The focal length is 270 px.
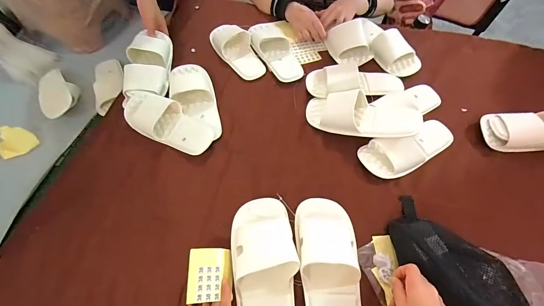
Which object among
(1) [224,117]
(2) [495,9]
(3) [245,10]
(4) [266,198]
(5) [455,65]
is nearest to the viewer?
(4) [266,198]

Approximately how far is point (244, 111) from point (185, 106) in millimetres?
143

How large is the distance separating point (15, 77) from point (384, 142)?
106.3 centimetres

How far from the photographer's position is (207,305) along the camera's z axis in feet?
1.450

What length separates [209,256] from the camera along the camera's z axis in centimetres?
47.5

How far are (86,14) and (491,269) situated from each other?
1162mm

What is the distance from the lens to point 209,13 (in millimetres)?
847

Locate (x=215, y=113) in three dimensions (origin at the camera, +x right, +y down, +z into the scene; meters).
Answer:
(-0.138, -0.098, 0.655)

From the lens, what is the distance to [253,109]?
2.209 ft

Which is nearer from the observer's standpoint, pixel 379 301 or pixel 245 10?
pixel 379 301

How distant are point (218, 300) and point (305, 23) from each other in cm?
71.0

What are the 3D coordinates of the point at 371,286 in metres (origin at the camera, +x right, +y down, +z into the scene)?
(0.178, 0.238, 0.476)

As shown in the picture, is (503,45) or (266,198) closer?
(266,198)

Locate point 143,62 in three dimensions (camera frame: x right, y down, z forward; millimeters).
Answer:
(-333, -235, 693)

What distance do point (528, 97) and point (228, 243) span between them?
2.763 ft

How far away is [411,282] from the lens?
16.34 inches

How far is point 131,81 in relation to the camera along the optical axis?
25.53 inches

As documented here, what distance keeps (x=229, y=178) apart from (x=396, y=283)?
0.360 metres

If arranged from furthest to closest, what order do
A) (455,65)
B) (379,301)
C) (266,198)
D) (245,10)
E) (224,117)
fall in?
1. (245,10)
2. (455,65)
3. (224,117)
4. (266,198)
5. (379,301)

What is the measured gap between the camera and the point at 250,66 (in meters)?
0.733

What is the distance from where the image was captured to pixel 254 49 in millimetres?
763

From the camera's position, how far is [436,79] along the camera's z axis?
726 millimetres

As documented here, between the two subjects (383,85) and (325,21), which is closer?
(383,85)
